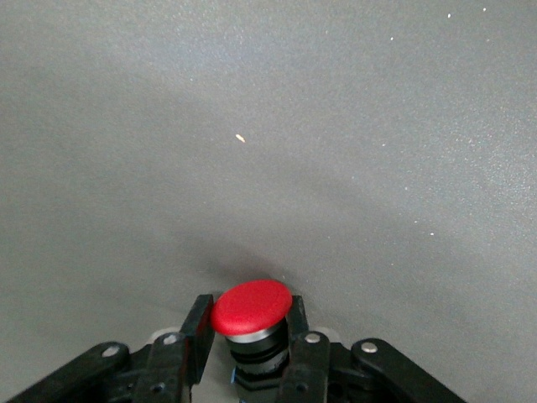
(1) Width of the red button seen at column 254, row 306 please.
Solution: 3.6 cm
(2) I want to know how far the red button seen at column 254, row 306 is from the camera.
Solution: 13.6 cm
